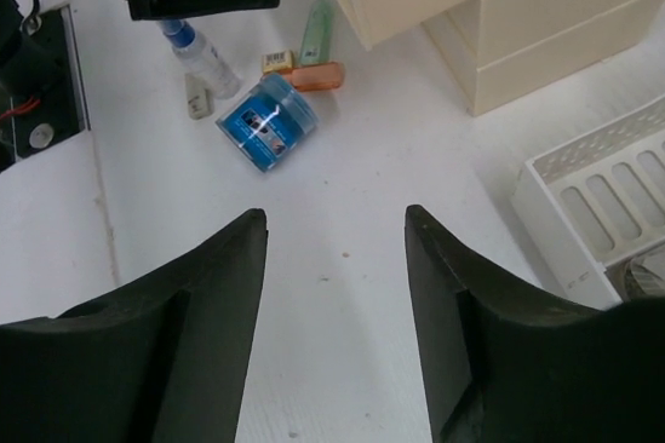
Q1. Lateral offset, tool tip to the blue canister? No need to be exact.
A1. 6 centimetres left

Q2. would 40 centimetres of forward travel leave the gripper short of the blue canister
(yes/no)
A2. no

